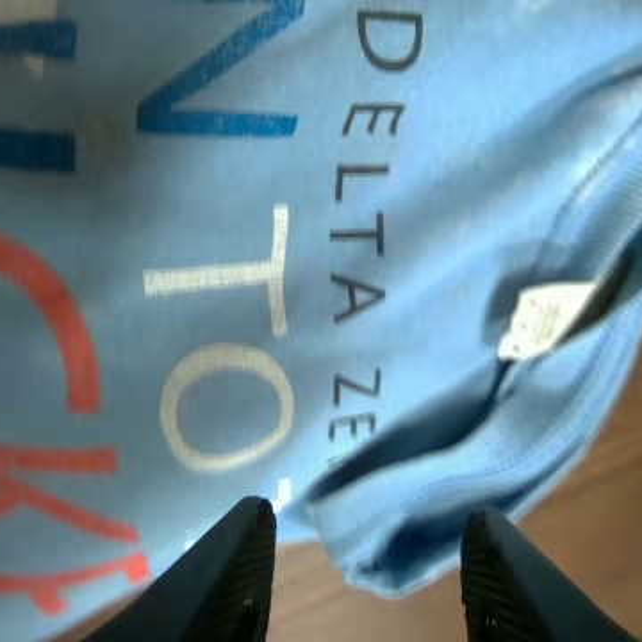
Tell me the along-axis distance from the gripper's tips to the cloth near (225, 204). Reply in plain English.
The approach-axis offset between the TCP and the cloth near (225, 204) is 2.0 inches.
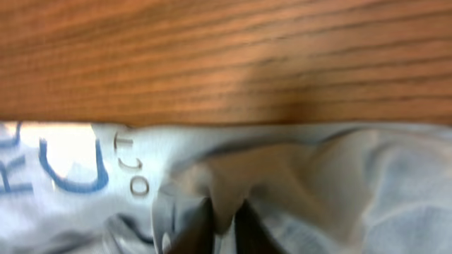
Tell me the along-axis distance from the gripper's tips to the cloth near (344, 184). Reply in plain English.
The approach-axis offset between the TCP and the cloth near (344, 184) is 1.3 inches.
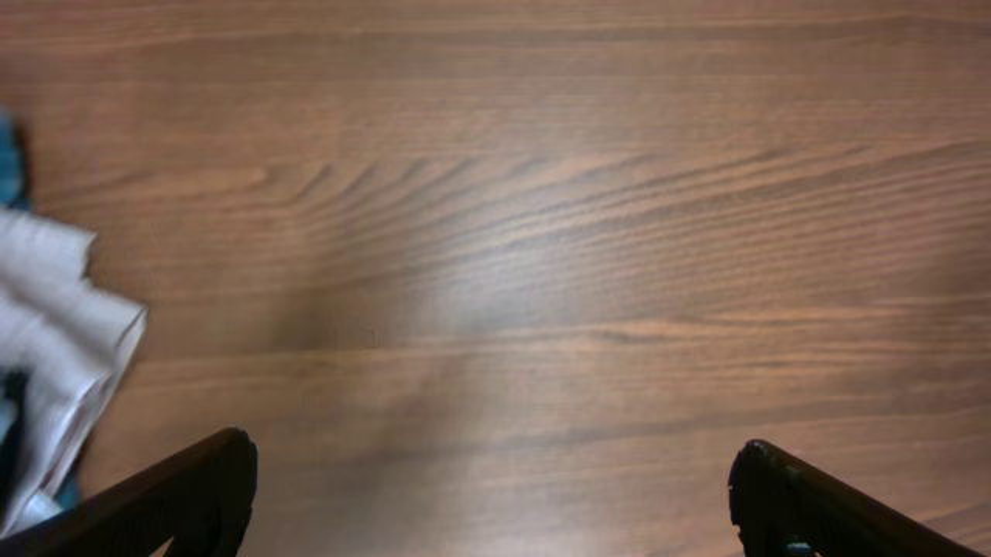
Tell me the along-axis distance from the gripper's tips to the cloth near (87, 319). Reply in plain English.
The approach-axis offset between the TCP and the cloth near (87, 319) is 7.1 inches.
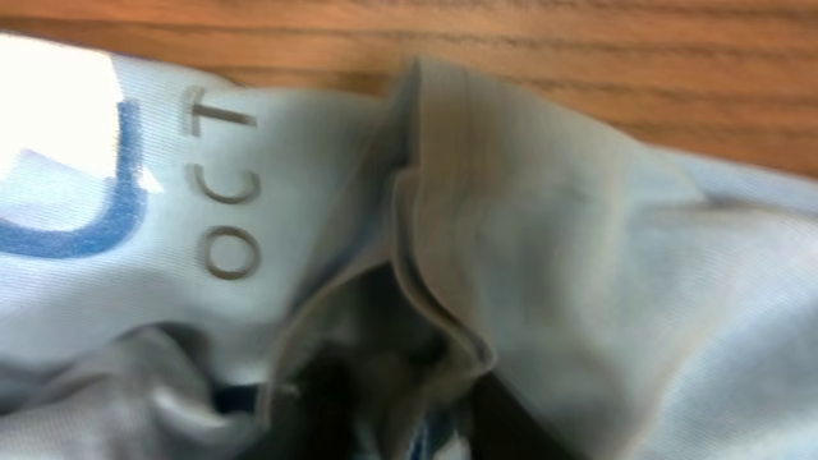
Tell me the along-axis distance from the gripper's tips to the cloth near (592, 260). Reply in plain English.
The approach-axis offset between the TCP and the cloth near (592, 260) is 0.5 inches.
